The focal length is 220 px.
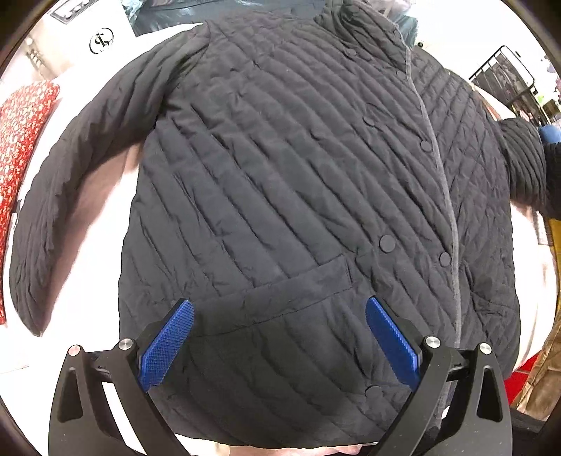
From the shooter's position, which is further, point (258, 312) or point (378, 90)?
point (378, 90)

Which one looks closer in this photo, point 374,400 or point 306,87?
point 374,400

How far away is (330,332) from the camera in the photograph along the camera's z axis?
151 millimetres

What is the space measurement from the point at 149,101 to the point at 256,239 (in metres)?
0.16

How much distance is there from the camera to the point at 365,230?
0.17 m

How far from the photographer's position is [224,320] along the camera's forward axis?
0.15m

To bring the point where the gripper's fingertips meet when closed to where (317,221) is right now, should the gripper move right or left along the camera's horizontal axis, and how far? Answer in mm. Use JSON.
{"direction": "right", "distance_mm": 28}

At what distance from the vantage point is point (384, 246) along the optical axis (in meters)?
0.17

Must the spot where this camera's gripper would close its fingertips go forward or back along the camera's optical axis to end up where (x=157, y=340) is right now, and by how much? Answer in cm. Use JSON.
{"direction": "back", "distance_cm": 5.9}

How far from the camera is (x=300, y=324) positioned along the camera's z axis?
150mm

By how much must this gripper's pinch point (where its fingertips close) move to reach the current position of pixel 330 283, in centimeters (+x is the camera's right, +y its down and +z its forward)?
(3.8, 0.1, 2.8)

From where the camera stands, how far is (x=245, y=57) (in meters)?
0.19

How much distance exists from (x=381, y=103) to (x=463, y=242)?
0.18m

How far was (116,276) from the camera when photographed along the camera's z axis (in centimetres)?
15.8

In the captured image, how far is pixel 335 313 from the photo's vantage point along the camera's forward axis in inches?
6.06

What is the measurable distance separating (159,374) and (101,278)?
0.503 feet

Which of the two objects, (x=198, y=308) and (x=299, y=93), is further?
(x=299, y=93)

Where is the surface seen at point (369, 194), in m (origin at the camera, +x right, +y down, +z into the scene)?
(0.076, -0.037, 0.174)

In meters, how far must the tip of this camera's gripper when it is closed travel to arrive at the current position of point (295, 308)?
0.03

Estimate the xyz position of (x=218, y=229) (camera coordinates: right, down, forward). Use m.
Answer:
(-0.047, -0.005, 0.157)

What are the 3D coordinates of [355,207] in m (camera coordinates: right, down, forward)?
(0.061, -0.024, 0.169)

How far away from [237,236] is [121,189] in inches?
5.83

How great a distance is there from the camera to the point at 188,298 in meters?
0.15

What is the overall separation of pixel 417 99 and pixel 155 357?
0.36 metres

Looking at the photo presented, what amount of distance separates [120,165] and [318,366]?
27.8 cm
